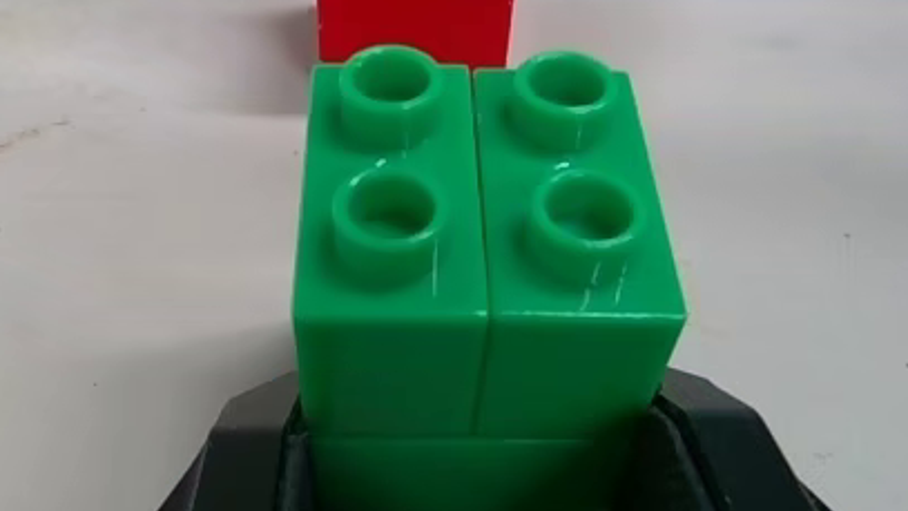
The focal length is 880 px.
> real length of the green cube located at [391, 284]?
4.0 cm.
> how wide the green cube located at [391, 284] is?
1.6 cm.
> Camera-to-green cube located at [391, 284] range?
7.6 cm.
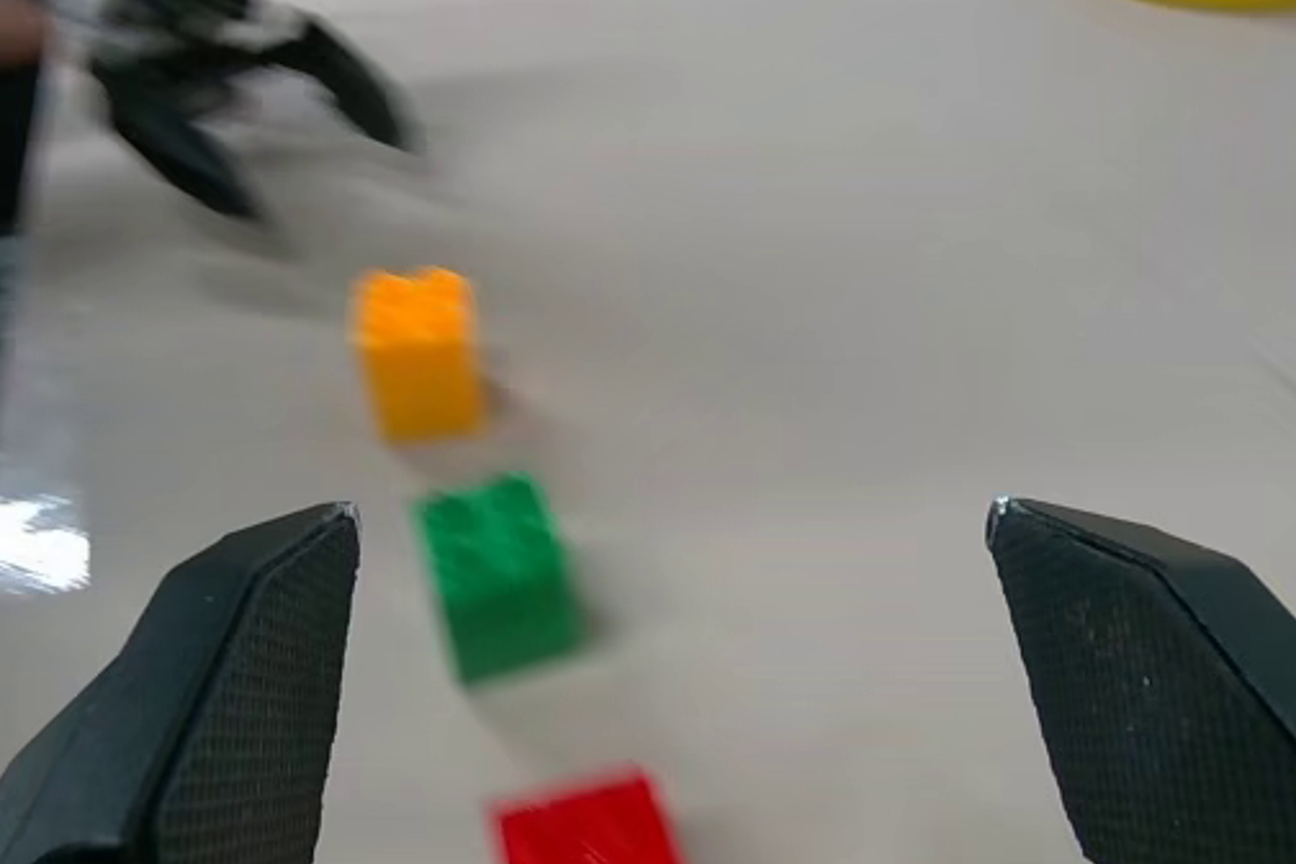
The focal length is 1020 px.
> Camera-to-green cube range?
23.4 cm.
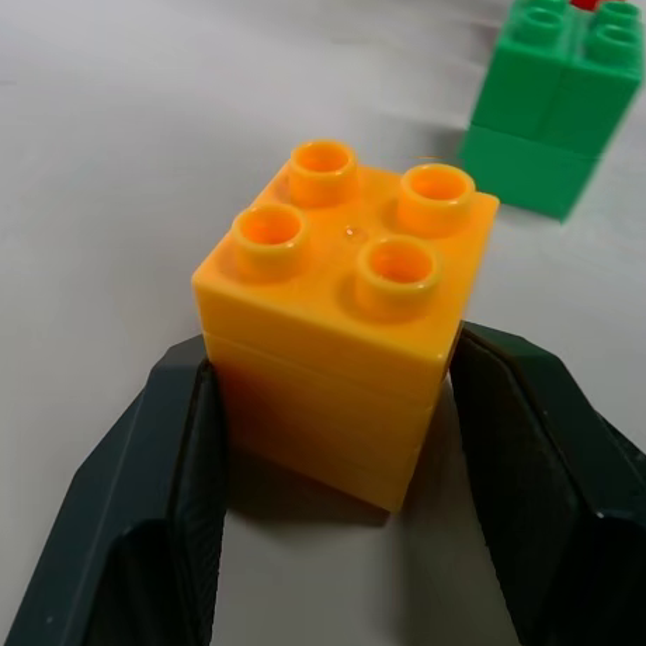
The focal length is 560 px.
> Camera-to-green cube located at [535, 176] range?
13.3 cm.
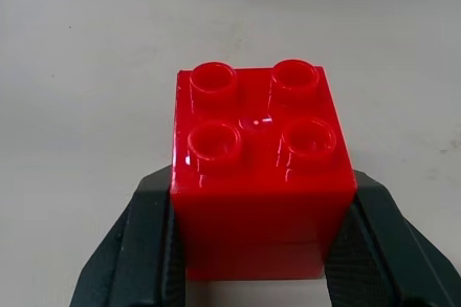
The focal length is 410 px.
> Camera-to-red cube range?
7.0 cm.
